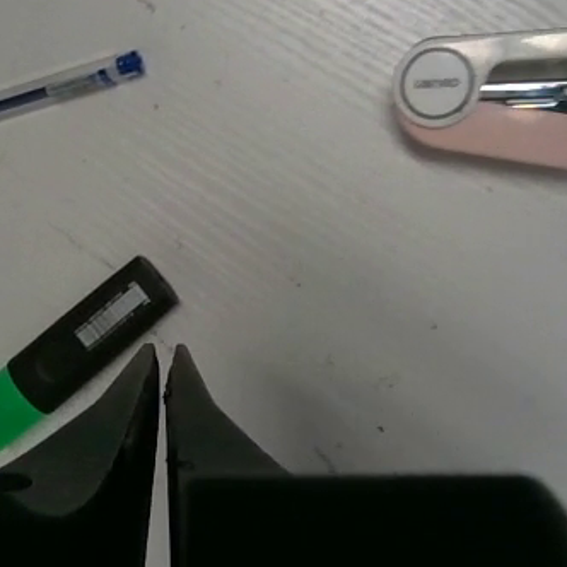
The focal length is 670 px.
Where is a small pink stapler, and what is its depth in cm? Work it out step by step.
Location: (492, 96)
Opposite edges: (500, 158), (514, 32)
Apparent size = √((514 − 500)² + (158 − 32)²) = 127 px
Real size ≈ 3.6 cm
Distance = focal length × real size / apparent size = 670 × 3.6 / 127 = 19.0 cm
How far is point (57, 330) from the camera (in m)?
0.264
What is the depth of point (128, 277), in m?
0.254
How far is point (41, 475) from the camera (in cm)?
7.9
